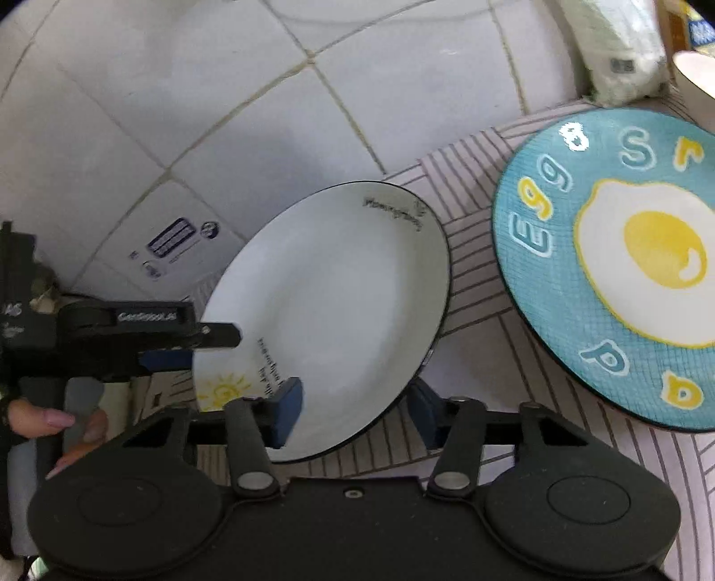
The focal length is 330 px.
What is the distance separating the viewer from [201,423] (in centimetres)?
8.2

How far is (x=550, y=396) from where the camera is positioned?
13.6cm

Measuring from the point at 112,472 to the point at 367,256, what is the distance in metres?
0.190

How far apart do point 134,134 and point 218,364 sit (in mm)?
213

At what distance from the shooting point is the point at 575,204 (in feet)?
0.513

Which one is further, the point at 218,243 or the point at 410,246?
the point at 218,243

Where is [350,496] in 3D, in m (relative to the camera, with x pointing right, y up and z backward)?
(-0.001, -0.035, -0.056)

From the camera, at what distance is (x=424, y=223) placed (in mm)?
178

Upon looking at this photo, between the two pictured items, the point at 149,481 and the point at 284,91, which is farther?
the point at 284,91

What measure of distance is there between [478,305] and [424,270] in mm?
40

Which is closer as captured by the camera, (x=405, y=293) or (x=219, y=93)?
(x=405, y=293)

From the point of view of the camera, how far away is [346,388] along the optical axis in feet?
0.574

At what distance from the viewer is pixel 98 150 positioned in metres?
0.208

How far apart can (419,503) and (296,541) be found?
2.3 centimetres

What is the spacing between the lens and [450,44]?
0.654 feet

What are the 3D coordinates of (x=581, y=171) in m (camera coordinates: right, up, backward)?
(0.140, 0.086, -0.156)

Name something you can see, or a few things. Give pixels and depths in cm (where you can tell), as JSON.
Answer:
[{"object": "white bowl", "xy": [693, 81]}, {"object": "plastic bag", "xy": [617, 49]}, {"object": "blue egg-print plate", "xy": [626, 268], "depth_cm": 13.6}]

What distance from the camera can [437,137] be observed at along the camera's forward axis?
0.877 ft
